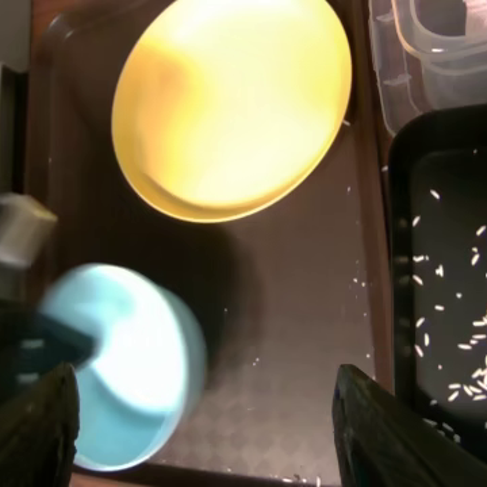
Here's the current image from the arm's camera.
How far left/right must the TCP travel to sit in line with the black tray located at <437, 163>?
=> right by 0.140 metres
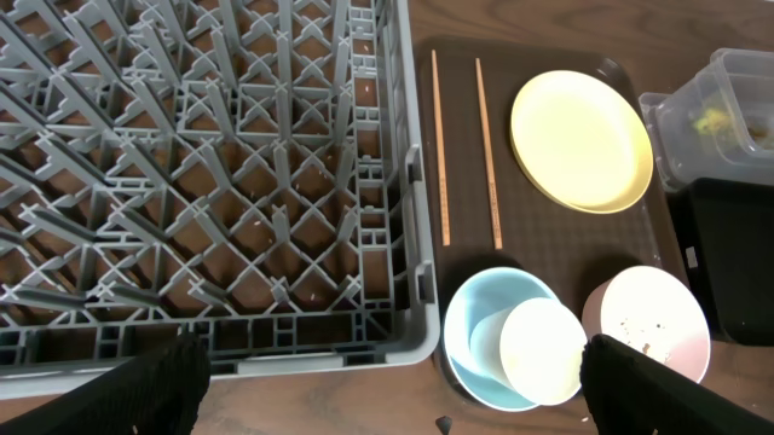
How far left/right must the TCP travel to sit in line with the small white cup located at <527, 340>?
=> right by 0.105 metres
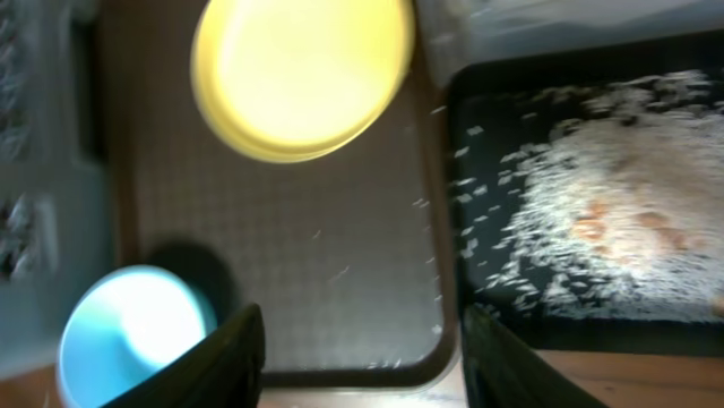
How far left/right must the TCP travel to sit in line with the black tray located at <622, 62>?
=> right by 0.178 metres
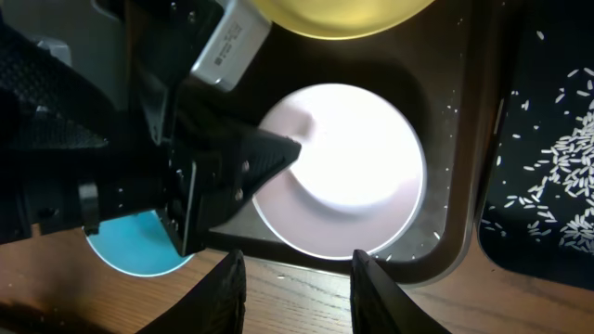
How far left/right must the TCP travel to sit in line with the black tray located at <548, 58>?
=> right by 0.166 metres
